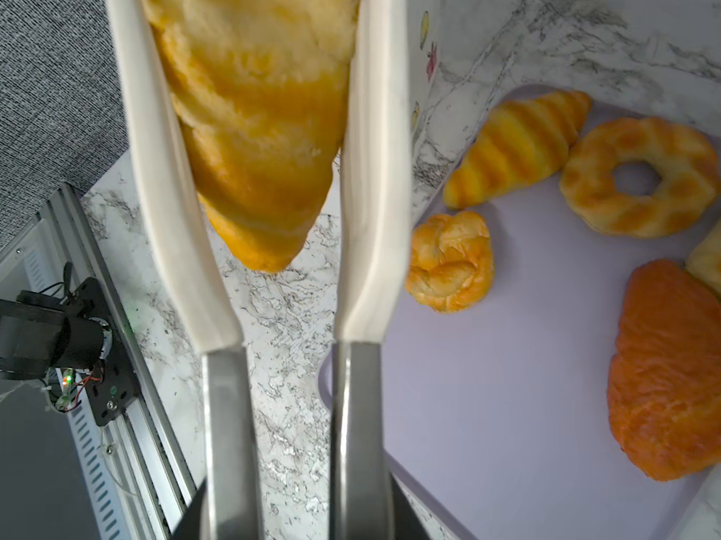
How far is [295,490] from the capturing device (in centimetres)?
35.1

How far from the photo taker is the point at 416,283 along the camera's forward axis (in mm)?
333

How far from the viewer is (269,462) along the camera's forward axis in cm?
36.4

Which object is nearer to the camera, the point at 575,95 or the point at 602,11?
the point at 575,95

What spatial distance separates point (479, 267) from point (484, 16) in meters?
0.311

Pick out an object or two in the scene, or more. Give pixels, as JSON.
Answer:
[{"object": "ring", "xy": [640, 176]}]

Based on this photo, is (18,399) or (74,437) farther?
(18,399)

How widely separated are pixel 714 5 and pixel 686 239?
8.98 inches

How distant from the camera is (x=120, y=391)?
0.416 m

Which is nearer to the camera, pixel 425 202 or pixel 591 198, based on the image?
pixel 591 198

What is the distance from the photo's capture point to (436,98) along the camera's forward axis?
43.7 cm

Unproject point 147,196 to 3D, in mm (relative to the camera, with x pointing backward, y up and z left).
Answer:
(-55, 12, 36)

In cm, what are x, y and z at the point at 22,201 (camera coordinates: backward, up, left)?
(-54.0, 11.3, 59.6)

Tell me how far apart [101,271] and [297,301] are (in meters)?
0.329

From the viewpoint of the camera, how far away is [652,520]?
296 mm

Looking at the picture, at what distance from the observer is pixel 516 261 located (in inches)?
14.33

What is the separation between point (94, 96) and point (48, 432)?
0.489m

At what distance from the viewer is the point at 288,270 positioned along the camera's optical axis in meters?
0.419
